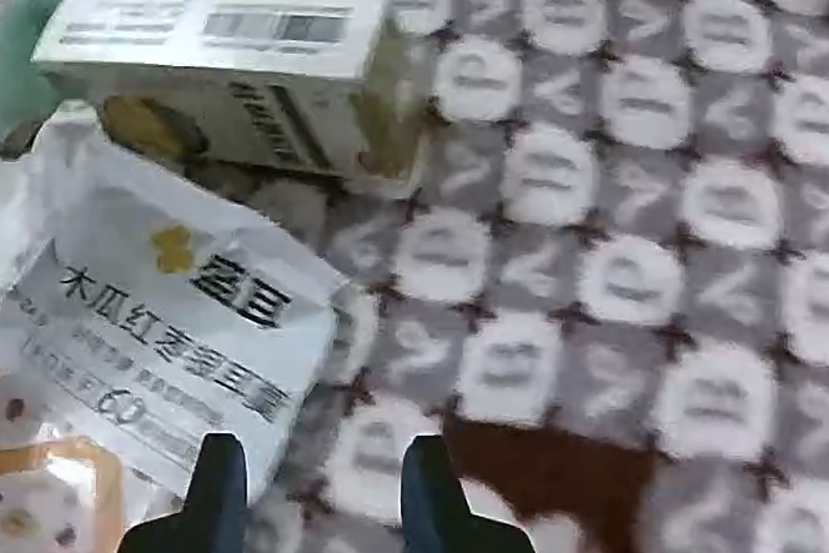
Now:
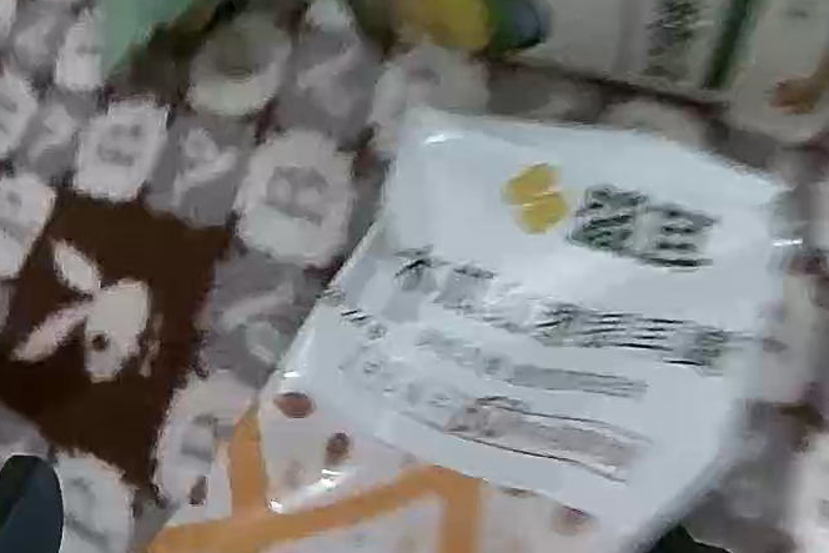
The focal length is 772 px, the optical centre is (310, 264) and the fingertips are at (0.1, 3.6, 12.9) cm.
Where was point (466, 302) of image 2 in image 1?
[108, 312]
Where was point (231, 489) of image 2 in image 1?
out of view
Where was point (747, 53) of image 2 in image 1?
[319, 137]
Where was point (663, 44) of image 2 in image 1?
[274, 137]
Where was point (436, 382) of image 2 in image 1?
[85, 369]
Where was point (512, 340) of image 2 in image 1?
[138, 348]
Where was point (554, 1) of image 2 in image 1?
[194, 115]
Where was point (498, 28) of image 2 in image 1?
[181, 138]
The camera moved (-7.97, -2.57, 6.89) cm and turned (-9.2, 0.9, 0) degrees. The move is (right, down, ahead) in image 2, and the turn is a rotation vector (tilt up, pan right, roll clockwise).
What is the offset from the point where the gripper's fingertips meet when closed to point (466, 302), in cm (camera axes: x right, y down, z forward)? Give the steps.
Same point in image 1: (108, 312)
Lens distortion: small
Without the rotation = (108, 312) rotated by (9.2, -0.9, 0) degrees = (94, 188)
Parallax in x = 94 - 466 = -372 px
Pixels from centre = 94 - 310 = -216 px
Depth = (focal length * move right - pixels from centre * move ahead) / parallax = (772 * (-7.97) - (-216) * 6.89) / (-372) = (-6152.84 - (-1488.24)) / (-372) = -4664.6 / (-372) = 12.5 cm
Right of the camera = (x - centre x) * depth / focal length = (466 - 310) * 12.5 / 772 = 2.5 cm
Down from the camera = (y - centre y) * depth / focal length = (302 - 264) * 12.5 / 772 = 0.6 cm
Offset = (right, down, depth) - fingertips = (2.5, 0.6, 12.5) - (0.1, 3.6, 12.9) = (2.4, -3.0, -0.4) cm
Would the fingertips close on that exact spot? no
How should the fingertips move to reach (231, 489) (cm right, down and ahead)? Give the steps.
Same point in image 1: out of view, so can't triangulate
Estimated depth ≈ 11.8 cm
Right of the camera ≈ -1.2 cm
Down from the camera ≈ 3.6 cm
Offset = (right, down, depth) - fingertips = (-1.2, 3.6, 11.8) - (0.1, 3.6, 12.9) = (-1.3, 0.0, -1.1) cm
Would the fingertips close on that exact spot? yes
